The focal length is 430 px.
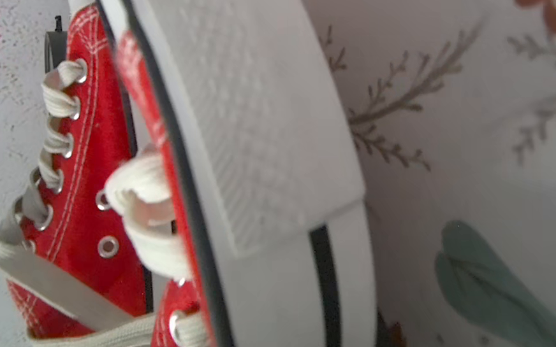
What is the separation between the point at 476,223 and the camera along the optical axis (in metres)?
0.087

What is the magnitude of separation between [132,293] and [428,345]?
0.142m

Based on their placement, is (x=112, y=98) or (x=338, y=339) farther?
(x=112, y=98)

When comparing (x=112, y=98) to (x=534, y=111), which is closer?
(x=534, y=111)

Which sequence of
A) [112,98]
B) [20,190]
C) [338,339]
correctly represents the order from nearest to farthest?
[338,339] < [112,98] < [20,190]

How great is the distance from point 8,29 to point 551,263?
0.643m

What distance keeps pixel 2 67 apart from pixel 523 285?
0.644 metres

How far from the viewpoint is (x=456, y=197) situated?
0.296 ft

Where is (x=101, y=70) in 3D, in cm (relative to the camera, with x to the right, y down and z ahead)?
(-7.7, -4.4, 19.1)

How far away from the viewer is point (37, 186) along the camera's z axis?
205 mm

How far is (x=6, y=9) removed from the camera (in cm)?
54.3

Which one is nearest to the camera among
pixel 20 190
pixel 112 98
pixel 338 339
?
pixel 338 339

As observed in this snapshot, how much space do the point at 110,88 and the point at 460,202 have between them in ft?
0.513

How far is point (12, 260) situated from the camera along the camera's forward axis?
19.5cm

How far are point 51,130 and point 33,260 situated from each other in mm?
51

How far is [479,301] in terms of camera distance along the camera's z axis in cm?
9.1

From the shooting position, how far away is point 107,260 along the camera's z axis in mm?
202

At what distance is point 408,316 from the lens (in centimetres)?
11.0

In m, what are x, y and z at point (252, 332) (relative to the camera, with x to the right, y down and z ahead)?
(-0.003, 0.019, 0.063)

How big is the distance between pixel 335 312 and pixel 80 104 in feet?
0.550

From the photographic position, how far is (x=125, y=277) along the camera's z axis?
8.05 inches

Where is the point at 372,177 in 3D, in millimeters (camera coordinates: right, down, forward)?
(25, 0, 111)

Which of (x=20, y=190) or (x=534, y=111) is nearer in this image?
(x=534, y=111)
